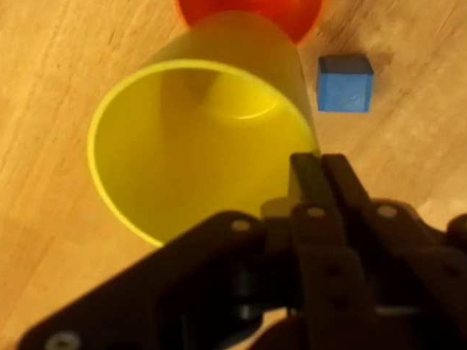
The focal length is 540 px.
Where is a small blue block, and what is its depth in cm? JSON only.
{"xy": [346, 71], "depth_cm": 34.4}
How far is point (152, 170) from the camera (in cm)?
21.0
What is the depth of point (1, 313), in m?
0.52
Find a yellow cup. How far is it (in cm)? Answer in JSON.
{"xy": [200, 130], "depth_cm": 24.1}
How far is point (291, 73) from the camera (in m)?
0.20
